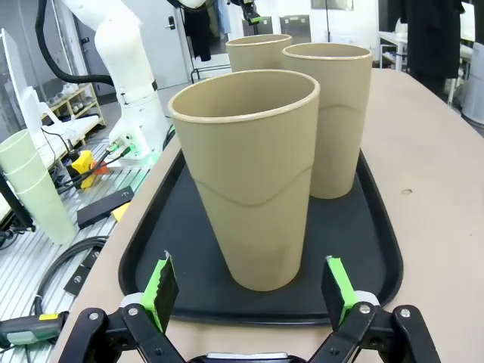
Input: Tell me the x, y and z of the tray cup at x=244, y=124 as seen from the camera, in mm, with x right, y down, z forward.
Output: -1, -28, 116
